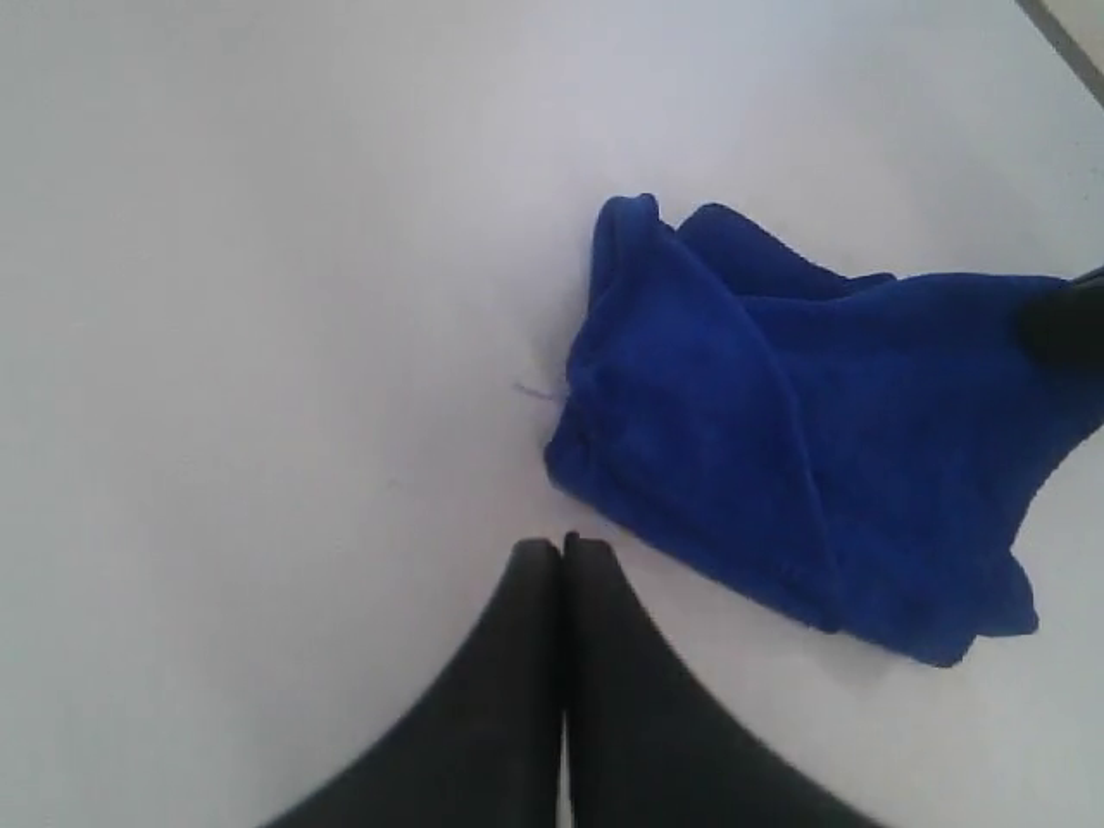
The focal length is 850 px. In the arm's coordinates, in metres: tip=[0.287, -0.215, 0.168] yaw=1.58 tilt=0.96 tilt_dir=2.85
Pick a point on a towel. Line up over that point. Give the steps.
Towel: pixel (811, 447)
Where the gripper would land: (339, 750)
Error right in the image ≈ 0.162 m
Error up in the image ≈ 0.112 m
Image right, in the arm's axes = (cos(yaw), sin(yaw)) = (cos(1.58), sin(1.58)) = (-0.009, 1.000)
Image up, in the arm's axes = (-sin(yaw), cos(yaw)) = (-1.000, -0.009)
Move = error right × image right + error up × image up = 0.162 × (-0.009, 1.000) + 0.112 × (-1.000, -0.009) = (-0.113, 0.161) m
Goal = tip + move = (0.287, -0.215) + (-0.113, 0.161) = (0.174, -0.054) m
Length of the move = √((-0.113)² + 0.161²) = 0.197 m
Already lined up (within 0.02 m)? 0.197 ≥ 0.02, so no
